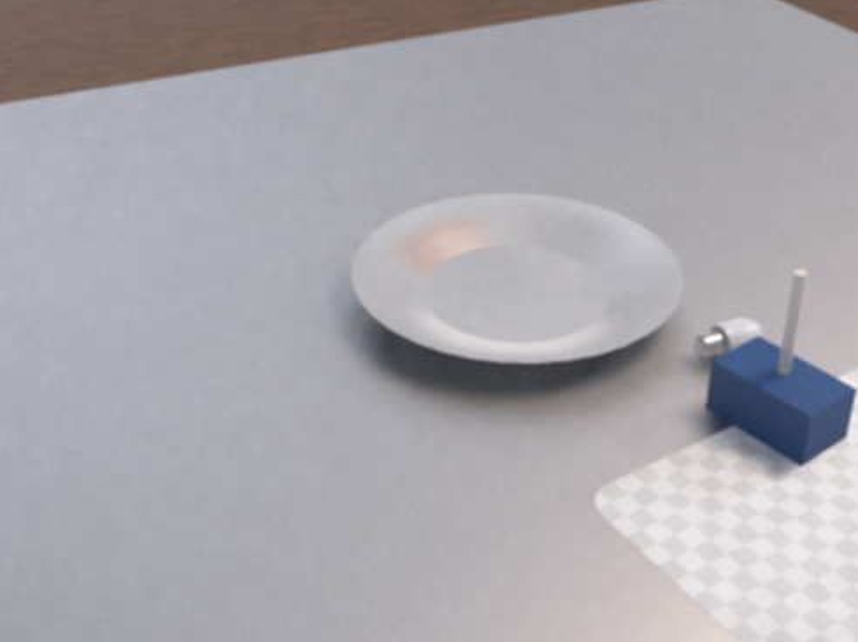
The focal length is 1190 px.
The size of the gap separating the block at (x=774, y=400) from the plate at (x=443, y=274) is 4.7 cm.
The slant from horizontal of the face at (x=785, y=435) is 90 deg.
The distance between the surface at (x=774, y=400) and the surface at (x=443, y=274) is 23.0 cm.
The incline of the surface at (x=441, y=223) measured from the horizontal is 22 deg.
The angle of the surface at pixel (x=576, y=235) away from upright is 68 deg.
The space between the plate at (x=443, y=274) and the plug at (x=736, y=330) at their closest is 1.9 cm.
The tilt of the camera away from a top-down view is 57 deg.
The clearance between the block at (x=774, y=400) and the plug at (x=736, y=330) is 1.7 cm.
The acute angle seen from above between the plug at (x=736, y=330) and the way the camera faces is 67 deg.
